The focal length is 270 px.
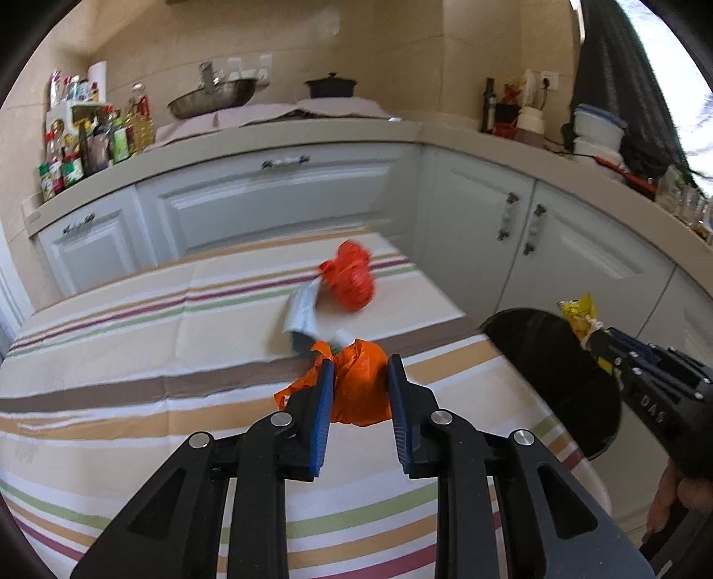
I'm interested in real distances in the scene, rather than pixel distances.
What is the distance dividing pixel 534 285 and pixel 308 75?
3.896ft

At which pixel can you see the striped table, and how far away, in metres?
(134,356), 0.212 metres

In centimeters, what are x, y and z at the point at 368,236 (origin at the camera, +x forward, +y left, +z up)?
(43.2, -1.3, 10.2)

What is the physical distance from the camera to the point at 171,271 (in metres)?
0.342

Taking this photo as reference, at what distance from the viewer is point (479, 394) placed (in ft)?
0.660

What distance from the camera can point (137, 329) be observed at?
0.799 feet

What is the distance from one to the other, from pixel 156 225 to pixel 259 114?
1.284ft

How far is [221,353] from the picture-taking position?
0.230m

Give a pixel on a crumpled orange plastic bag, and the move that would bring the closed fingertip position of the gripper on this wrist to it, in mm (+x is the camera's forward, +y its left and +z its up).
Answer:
(357,388), offset (-18, 1, -3)

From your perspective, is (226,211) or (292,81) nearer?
(226,211)

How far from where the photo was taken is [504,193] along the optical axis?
1.759 feet

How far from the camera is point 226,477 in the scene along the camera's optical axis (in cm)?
6.2

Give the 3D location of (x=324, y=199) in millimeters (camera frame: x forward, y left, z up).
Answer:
(722, 99, 279)

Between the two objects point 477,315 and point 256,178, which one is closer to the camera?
point 256,178

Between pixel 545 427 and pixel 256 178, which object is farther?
pixel 256 178

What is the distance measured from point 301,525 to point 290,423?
0.112 meters

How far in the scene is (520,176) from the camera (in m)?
0.476

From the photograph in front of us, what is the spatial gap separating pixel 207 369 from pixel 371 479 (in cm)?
16.8

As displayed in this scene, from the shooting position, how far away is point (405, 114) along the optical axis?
0.897 m
